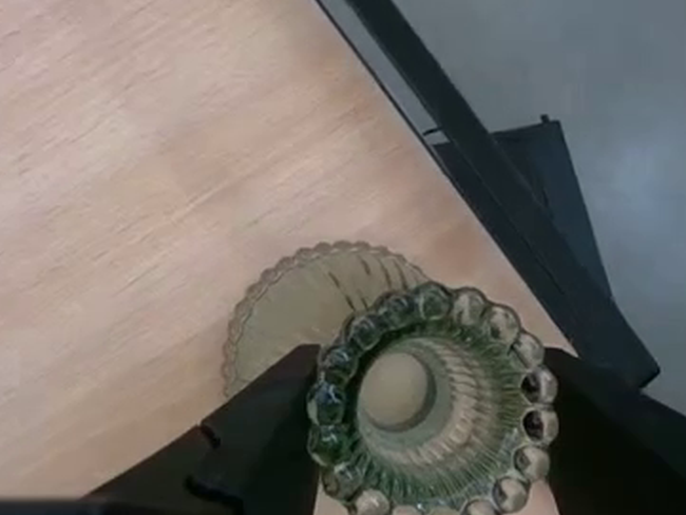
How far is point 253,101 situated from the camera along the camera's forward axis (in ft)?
0.631

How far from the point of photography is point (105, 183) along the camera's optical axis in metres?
0.182

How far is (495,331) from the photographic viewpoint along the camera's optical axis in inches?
3.76

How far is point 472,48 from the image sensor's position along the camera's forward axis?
137.3 centimetres

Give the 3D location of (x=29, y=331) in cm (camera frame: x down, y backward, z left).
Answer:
(2.0, -17.3, 8.6)

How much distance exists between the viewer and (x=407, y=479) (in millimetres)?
96

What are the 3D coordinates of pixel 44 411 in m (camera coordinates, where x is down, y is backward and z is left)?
(0.042, -0.170, 0.081)

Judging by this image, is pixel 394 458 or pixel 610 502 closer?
pixel 610 502

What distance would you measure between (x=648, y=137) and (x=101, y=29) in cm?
146.5

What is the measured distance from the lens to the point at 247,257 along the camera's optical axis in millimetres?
185

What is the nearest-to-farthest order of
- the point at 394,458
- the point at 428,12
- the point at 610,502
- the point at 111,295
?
the point at 610,502 < the point at 394,458 < the point at 111,295 < the point at 428,12

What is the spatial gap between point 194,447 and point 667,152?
1573mm

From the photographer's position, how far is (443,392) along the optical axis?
4.13 inches

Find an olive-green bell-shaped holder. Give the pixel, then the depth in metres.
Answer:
(430,405), 0.105 metres

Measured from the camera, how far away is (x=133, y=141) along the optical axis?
0.609 feet

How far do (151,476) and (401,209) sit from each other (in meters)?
0.142

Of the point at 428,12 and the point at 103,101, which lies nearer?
the point at 103,101

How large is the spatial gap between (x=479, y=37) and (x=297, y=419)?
1.436 meters
